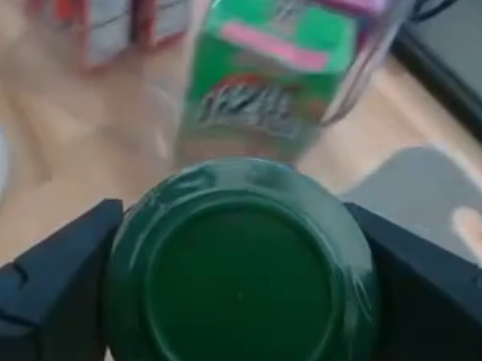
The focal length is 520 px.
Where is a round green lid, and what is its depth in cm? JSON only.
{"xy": [239, 281], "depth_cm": 8.0}
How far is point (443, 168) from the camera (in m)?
0.283
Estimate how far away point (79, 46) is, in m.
0.359
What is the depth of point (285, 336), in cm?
7.9
